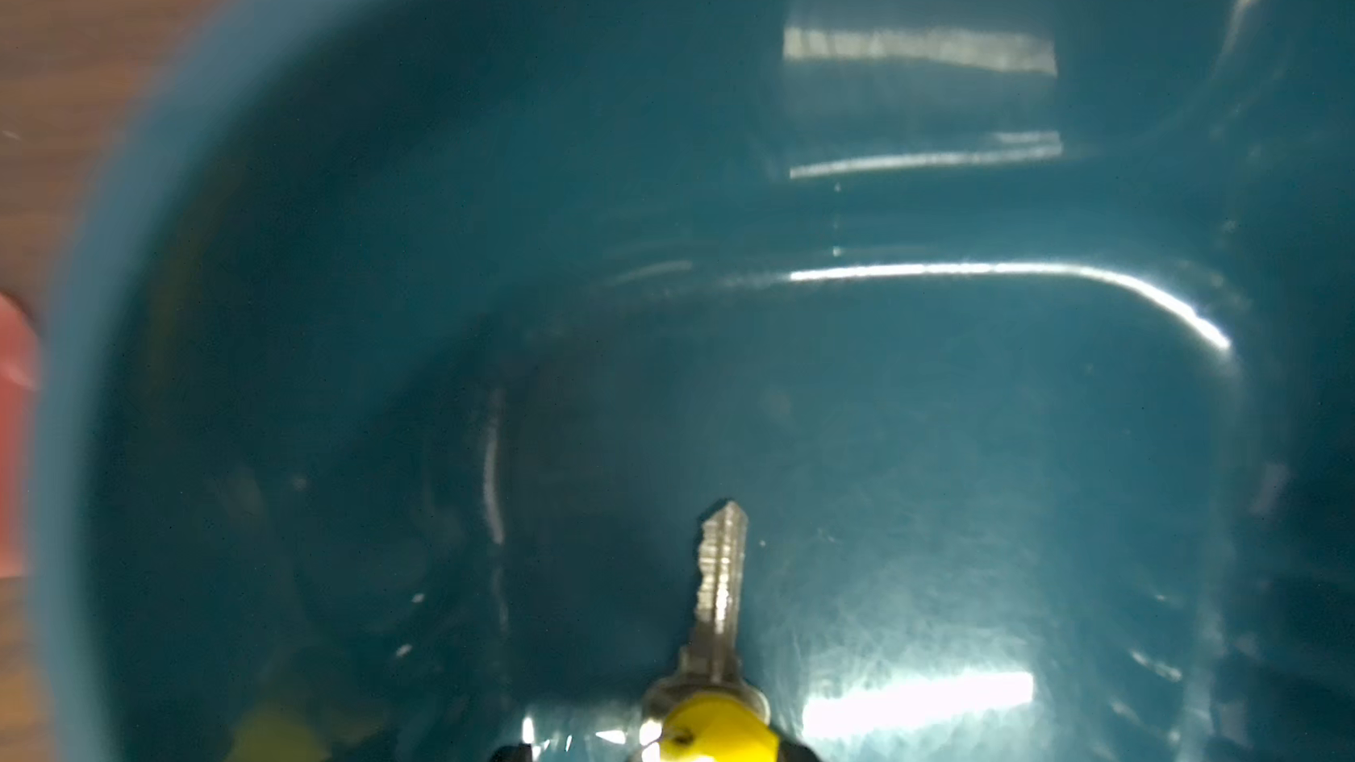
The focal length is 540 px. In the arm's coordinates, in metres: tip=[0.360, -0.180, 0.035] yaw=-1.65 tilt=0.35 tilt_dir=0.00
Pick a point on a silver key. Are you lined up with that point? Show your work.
Silver key: at (708, 658)
Going straight down, the gripper lands at: (644, 723)
Offset right in the image ≈ 0.012 m
Offset up in the image ≈ 0.011 m
Image right, in the arm's axes = (cos(yaw), sin(yaw)) = (cos(-1.65), sin(-1.65)) = (-0.079, -0.997)
Image up, in the arm's axes = (-sin(yaw), cos(yaw)) = (0.997, -0.079)
Move = offset right × image right + offset up × image up = 0.012 × (-0.079, -0.997) + 0.011 × (0.997, -0.079) = (0.010, -0.013) m
New position = tip + move = (0.360, -0.180) + (0.010, -0.013) = (0.370, -0.193) m
Distance to move = √(0.010² + (-0.013)²) = 0.016 m
Lined up (within 0.02 m)? 0.016 < 0.02, so yes
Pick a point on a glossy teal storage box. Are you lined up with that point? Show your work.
Glossy teal storage box: at (1052, 405)
Going straight down, the gripper lands at: (644, 723)
Offset right in the image ≈ 0.070 m
Offset up in the image ≈ 0.057 m
Image right, in the arm's axes = (cos(yaw), sin(yaw)) = (cos(-1.65), sin(-1.65)) = (-0.079, -0.997)
Image up, in the arm's axes = (-sin(yaw), cos(yaw)) = (0.997, -0.079)
Move = offset right × image right + offset up × image up = 0.070 × (-0.079, -0.997) + 0.057 × (0.997, -0.079) = (0.051, -0.074) m
New position = tip + move = (0.360, -0.180) + (0.051, -0.074) = (0.411, -0.254) m
Distance to move = √(0.051² + (-0.074)²) = 0.090 m
Lined up (within 0.02 m)? 0.090 ≥ 0.02, so no
